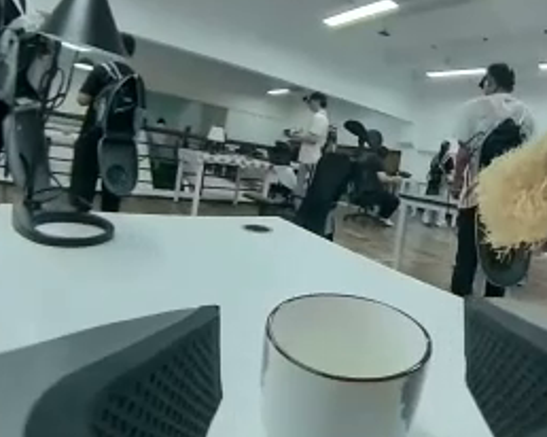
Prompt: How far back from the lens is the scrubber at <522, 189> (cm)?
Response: The depth of the scrubber at <522, 189> is 13.8 cm.

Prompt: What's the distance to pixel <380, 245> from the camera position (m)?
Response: Looking through the camera, pixel <380, 245> is about 3.824 m away.

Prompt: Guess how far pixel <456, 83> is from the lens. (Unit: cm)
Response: Looking through the camera, pixel <456, 83> is about 494.7 cm away.

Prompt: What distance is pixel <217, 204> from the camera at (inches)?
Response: Pixel <217, 204> appears at a camera distance of 184.3 in.

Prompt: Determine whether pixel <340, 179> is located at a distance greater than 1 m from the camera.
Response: yes

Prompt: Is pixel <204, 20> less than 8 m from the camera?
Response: yes

